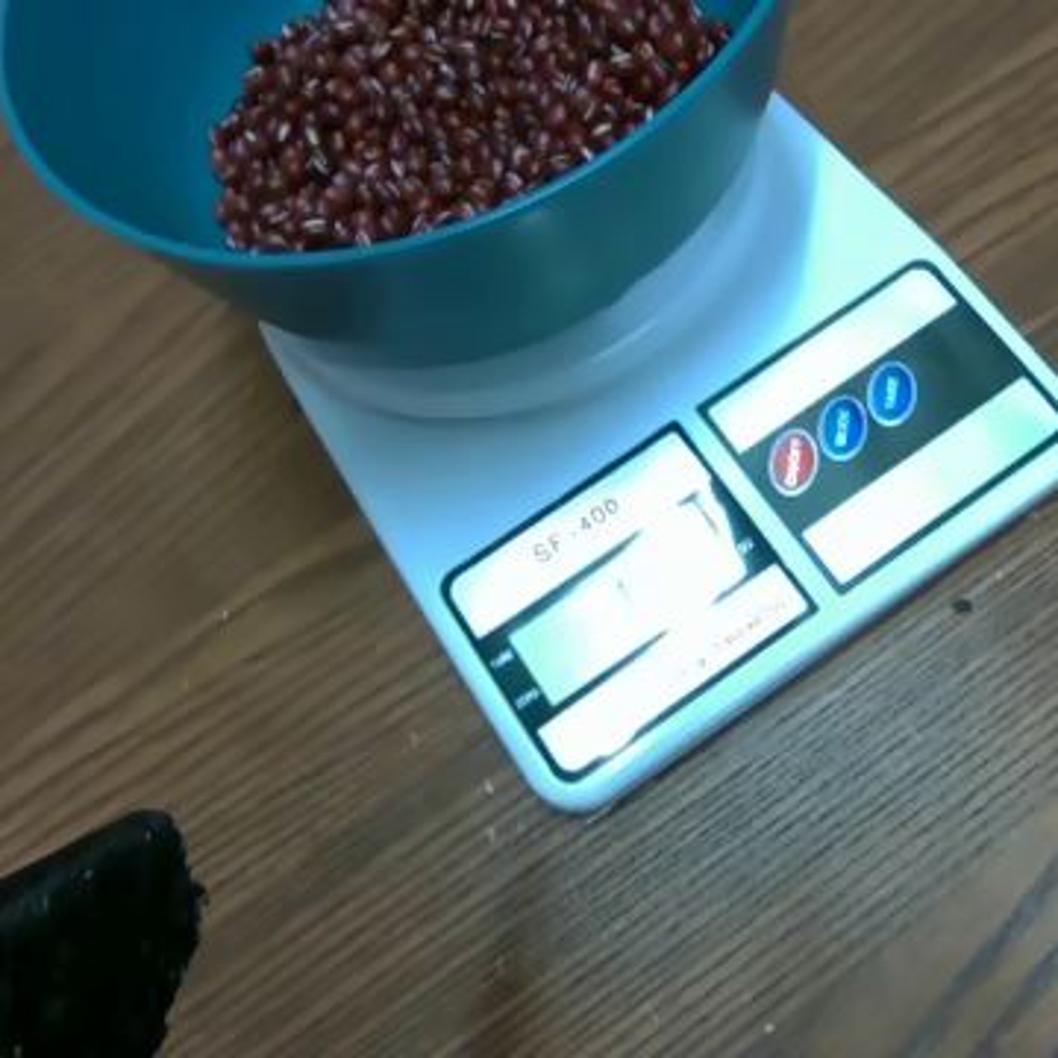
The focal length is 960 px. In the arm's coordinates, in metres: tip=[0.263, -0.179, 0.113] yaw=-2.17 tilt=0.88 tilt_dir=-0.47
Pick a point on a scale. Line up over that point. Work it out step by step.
Scale: at (662, 495)
Going straight down, the gripper lands at: (741, 910)
Offset right in the picture ≈ -0.014 m
Offset up in the picture ≈ 0.090 m
Picture right, in the arm's axes = (cos(yaw), sin(yaw)) = (cos(-2.17), sin(-2.17)) = (-0.564, -0.826)
Picture up, in the arm's axes = (-sin(yaw), cos(yaw)) = (0.826, -0.564)
Move = offset right × picture right + offset up × picture up = -0.014 × (-0.564, -0.826) + 0.090 × (0.826, -0.564) = (0.082, -0.039) m
Target = tip + move = (0.263, -0.179) + (0.082, -0.039) = (0.345, -0.218) m
Distance to move = √(0.082² + (-0.039)²) = 0.091 m
Lined up before moving (within 0.02 m)? 0.091 ≥ 0.02, so no
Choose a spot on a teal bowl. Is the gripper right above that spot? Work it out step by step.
Teal bowl: at (119, 72)
Going straight down, the gripper lands at: (741, 910)
Offset right in the picture ≈ -0.132 m
Offset up in the picture ≈ 0.177 m
Picture right, in the arm's axes = (cos(yaw), sin(yaw)) = (cos(-2.17), sin(-2.17)) = (-0.564, -0.826)
Picture up, in the arm's axes = (-sin(yaw), cos(yaw)) = (0.826, -0.564)
Move = offset right × picture right + offset up × picture up = -0.132 × (-0.564, -0.826) + 0.177 × (0.826, -0.564) = (0.221, 0.009) m
Target = tip + move = (0.263, -0.179) + (0.221, 0.009) = (0.484, -0.170) m
Distance to move = √(0.221² + 0.009²) = 0.221 m
Lined up (within 0.02 m)? 0.221 ≥ 0.02, so no
